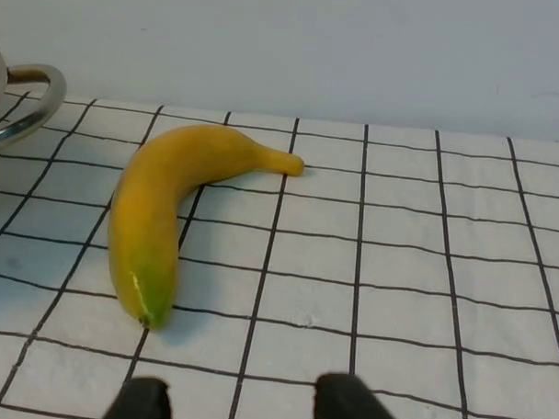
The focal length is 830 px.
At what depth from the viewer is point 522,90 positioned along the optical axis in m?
0.573

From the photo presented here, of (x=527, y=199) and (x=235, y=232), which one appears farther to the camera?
(x=527, y=199)

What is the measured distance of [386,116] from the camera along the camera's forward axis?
0.590 m

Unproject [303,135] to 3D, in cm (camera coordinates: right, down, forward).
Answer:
(1.6, -5.0, 56.6)

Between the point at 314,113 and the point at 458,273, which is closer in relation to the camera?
the point at 458,273

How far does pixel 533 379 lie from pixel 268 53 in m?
0.291

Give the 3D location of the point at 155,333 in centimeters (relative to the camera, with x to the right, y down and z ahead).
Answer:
(-5.7, 5.7, 38.2)

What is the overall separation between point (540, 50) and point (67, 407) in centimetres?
38.4

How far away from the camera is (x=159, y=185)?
0.442 m

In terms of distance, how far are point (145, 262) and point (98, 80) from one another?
0.817ft

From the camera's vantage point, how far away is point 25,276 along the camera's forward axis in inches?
16.12

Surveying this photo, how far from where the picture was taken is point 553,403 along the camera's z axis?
0.367 metres

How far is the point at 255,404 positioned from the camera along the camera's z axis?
13.77 inches

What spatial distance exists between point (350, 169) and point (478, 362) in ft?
0.589

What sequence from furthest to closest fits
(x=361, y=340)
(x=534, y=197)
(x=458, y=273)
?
(x=534, y=197) > (x=458, y=273) > (x=361, y=340)

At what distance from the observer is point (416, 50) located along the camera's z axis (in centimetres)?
56.3

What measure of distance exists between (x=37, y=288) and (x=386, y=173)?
9.20 inches

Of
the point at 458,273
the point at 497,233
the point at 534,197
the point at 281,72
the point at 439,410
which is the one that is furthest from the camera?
the point at 281,72

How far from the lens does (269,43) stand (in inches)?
22.39

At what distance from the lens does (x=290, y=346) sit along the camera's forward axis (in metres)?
0.382

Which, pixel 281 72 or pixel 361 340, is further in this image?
pixel 281 72

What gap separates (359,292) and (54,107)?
0.180 m

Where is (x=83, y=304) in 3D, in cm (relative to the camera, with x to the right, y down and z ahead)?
(-9.4, 4.6, 39.5)
